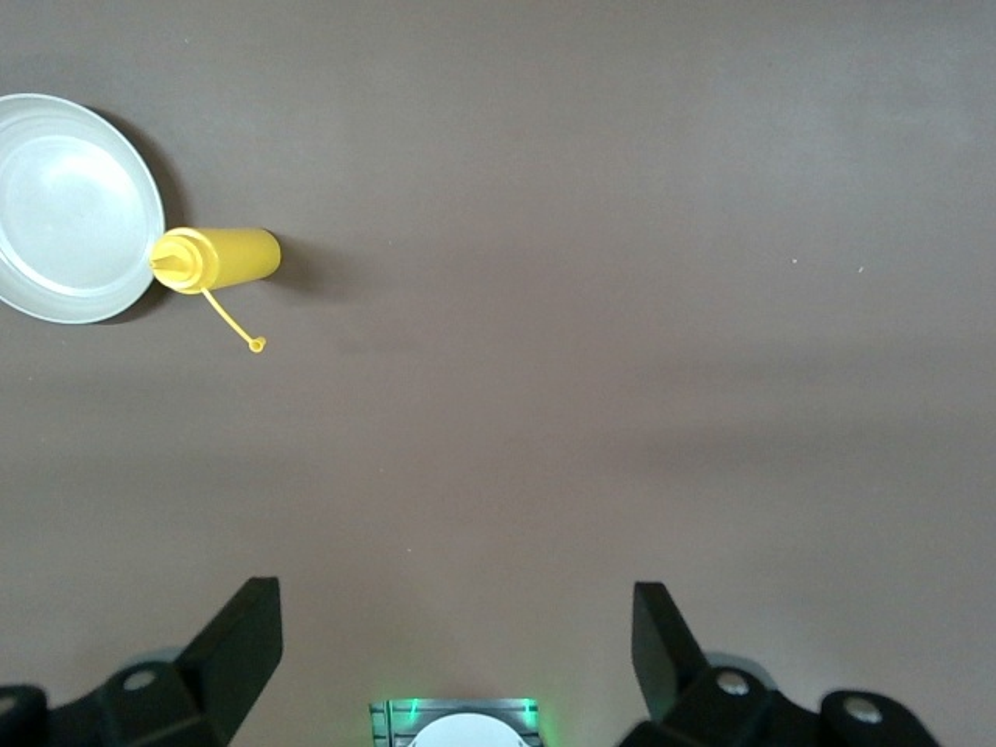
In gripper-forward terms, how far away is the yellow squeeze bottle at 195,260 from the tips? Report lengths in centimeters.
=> 27.8 cm
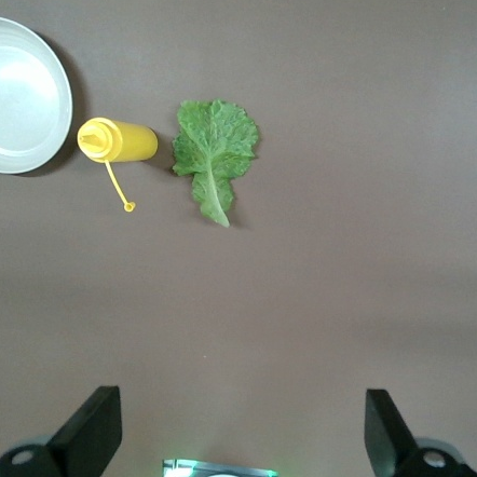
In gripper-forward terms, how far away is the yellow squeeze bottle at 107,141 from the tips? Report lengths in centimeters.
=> 29.6 cm
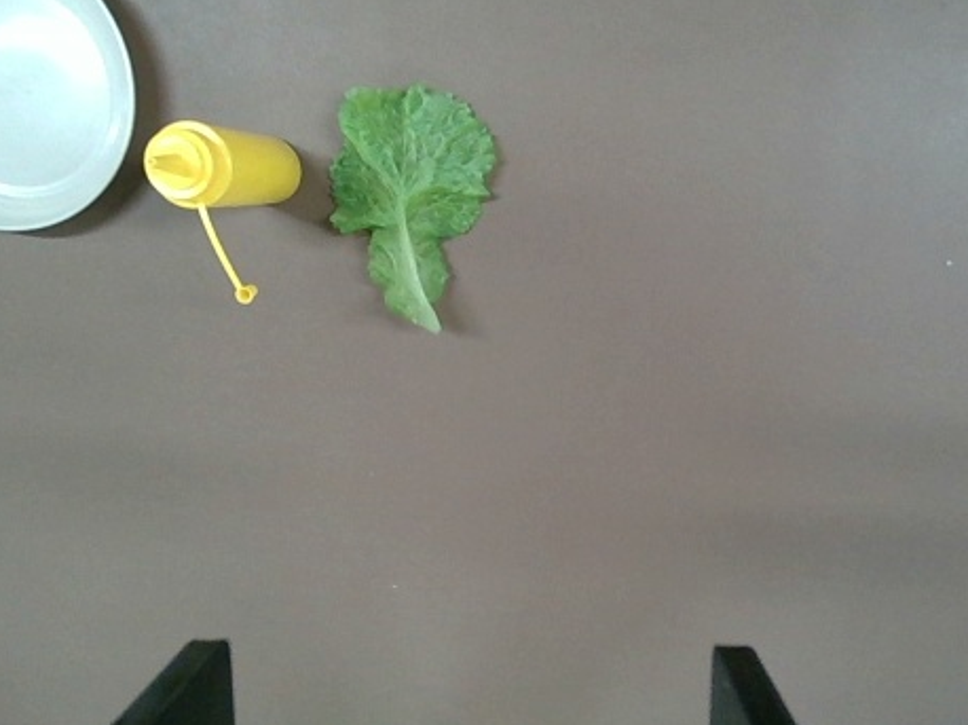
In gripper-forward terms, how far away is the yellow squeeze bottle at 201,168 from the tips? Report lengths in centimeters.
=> 30.0 cm
